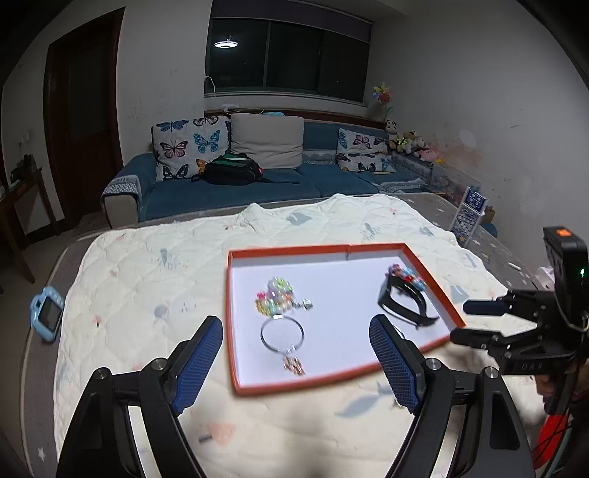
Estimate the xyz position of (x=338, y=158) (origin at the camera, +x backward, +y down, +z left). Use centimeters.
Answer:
(-194.6, -90.6, -40.4)

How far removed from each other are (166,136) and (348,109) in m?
2.217

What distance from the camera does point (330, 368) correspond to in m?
0.219

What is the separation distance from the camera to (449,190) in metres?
1.530

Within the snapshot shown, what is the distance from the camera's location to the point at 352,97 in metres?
2.433

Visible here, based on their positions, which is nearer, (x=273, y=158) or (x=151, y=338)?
(x=151, y=338)

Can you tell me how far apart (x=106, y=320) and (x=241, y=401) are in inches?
8.39

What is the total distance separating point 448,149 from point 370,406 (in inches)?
91.01

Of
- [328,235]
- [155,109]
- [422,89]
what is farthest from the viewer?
[422,89]

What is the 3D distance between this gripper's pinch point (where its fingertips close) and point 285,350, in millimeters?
122

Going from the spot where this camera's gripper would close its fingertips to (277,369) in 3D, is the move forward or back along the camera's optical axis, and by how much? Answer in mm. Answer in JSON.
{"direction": "forward", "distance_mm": 82}

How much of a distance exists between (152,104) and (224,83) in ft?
3.109

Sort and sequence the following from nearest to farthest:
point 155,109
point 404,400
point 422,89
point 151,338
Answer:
point 404,400, point 151,338, point 155,109, point 422,89

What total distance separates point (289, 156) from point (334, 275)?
1.624 metres

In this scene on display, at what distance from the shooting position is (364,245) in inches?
13.91

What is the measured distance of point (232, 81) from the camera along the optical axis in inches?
72.99

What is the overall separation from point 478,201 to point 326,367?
478 millimetres

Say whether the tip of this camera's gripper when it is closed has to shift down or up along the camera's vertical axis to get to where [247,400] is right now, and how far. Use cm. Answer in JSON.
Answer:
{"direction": "down", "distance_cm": 10.5}

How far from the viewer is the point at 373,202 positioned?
0.546m

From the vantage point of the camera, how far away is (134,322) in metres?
0.227

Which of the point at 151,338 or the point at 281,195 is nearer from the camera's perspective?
the point at 151,338

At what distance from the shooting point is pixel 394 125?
208.6 centimetres

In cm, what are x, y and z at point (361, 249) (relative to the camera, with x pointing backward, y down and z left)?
(-35.7, -1.0, -10.7)

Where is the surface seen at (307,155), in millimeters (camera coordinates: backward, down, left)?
(-1895, -901, -106)

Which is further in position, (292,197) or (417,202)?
(292,197)

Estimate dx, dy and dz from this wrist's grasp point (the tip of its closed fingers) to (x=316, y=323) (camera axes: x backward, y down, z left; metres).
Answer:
(-0.133, 0.047, -0.025)

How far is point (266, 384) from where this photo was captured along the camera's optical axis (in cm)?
17.2
